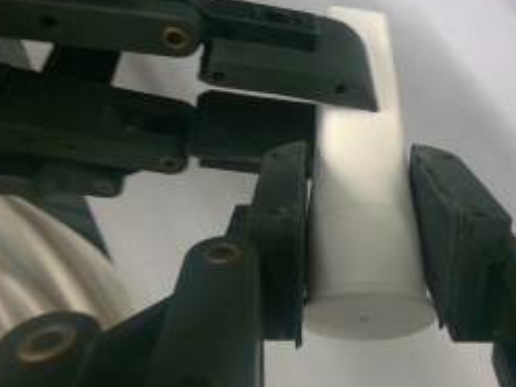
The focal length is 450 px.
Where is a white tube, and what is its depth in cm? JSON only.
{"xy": [369, 304], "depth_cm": 7.4}
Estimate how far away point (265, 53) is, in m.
0.10
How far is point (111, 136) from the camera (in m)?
0.12
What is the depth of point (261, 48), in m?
0.10
